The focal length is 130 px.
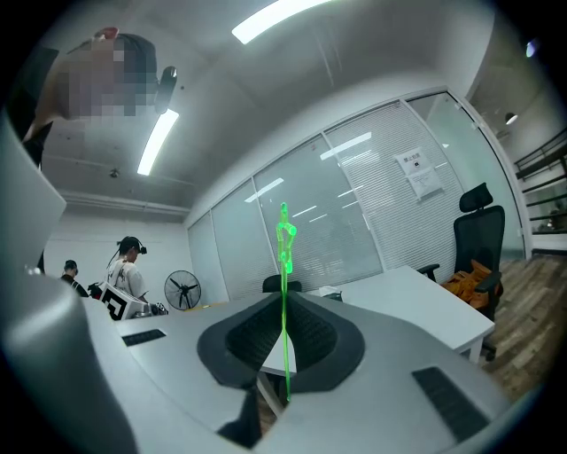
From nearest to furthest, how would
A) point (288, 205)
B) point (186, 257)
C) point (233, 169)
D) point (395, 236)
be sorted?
point (395, 236), point (288, 205), point (233, 169), point (186, 257)

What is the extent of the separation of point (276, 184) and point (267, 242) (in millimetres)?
719

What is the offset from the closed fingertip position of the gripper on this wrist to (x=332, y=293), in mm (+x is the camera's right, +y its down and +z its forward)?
(326, 397, 703)

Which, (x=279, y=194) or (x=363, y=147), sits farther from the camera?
(x=279, y=194)

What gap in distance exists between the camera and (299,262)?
4.608 ft

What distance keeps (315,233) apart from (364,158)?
91.6 centimetres

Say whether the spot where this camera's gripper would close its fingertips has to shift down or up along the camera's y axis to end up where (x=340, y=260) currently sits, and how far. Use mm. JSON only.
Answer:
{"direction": "down", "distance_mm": 279}

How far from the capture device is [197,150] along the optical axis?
2119mm

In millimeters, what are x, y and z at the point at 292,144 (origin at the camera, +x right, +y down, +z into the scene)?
(100, -1022, 1524)

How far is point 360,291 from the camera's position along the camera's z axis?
0.854 meters

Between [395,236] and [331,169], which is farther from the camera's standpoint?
[331,169]

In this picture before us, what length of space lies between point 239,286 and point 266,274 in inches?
21.93

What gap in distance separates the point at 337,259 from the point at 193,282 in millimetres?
2540

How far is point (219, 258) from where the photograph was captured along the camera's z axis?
2043 mm

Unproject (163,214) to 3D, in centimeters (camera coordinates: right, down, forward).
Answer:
(-282.6, -26.8, 248.0)

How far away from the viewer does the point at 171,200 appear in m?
2.697

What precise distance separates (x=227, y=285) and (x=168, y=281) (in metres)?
1.285

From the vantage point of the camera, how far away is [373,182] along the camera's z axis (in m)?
1.093

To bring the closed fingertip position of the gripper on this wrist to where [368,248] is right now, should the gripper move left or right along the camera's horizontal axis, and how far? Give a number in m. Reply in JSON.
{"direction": "right", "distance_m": 0.772}

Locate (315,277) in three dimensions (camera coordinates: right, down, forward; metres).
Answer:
(0.319, 0.539, 1.306)

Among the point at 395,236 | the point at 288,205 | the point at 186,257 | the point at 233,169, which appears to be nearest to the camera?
the point at 395,236

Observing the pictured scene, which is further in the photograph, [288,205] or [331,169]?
[288,205]

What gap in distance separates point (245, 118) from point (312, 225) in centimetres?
213.6

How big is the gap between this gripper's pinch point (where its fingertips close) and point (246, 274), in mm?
1813

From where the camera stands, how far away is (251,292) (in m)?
1.680

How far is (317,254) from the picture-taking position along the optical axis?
131.7cm

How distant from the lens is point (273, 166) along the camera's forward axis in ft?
5.442
